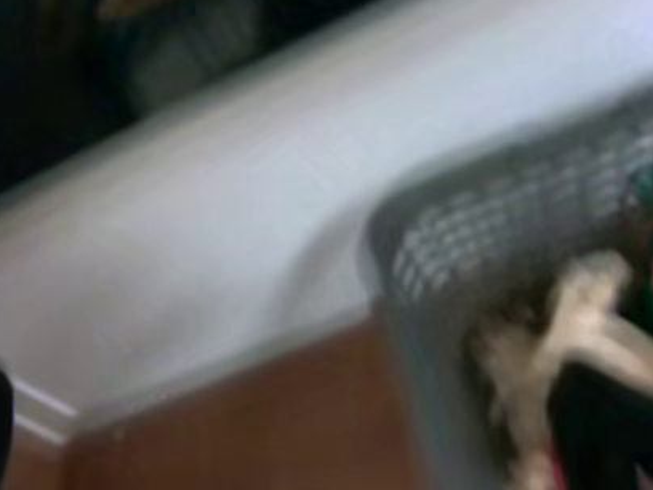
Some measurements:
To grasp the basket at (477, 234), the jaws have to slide right.
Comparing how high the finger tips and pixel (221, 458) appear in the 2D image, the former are higher.
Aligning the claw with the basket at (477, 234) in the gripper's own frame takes 0.173 m to the right and 0.177 m down.
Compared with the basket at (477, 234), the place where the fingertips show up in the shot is lower.
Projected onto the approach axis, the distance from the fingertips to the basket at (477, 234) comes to 0.367 m.
